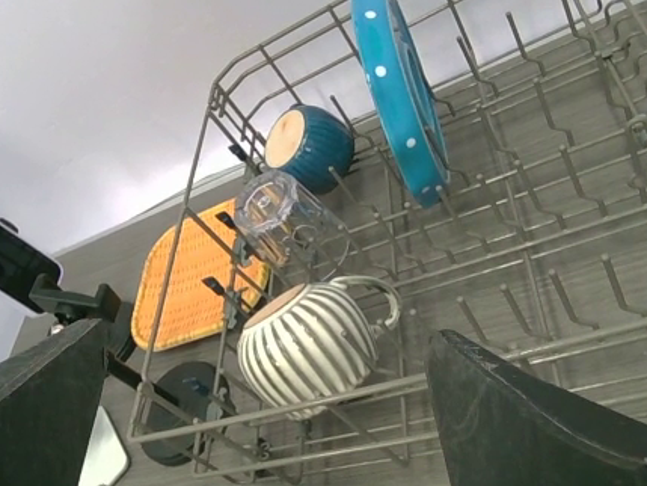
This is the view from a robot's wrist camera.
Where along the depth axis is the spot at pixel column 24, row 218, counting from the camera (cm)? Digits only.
96.5
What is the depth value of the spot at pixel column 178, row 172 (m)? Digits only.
0.882
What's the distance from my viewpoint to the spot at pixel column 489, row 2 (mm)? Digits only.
638
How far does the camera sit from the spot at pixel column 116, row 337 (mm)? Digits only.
713
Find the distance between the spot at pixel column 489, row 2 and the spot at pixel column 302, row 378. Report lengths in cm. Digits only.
45.5
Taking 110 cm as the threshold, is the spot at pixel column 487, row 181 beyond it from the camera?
Nope
